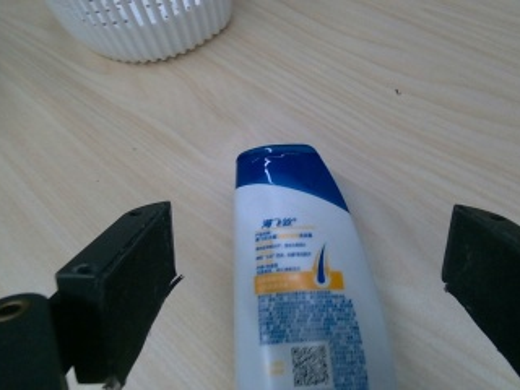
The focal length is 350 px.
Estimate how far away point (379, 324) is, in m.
0.14
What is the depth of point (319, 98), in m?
0.23
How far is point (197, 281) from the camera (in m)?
0.17
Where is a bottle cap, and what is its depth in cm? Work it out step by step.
Location: (280, 163)
Endpoints: (238, 159), (332, 179)
Size in pixels = sqrt((332 - 238)^2 + (179 - 159)^2) = 96 px
Actual size ≈ 4.6 cm
Depth = focal length * actual size / size in pixels = 350 * 4.6 / 96 = 16.8 cm
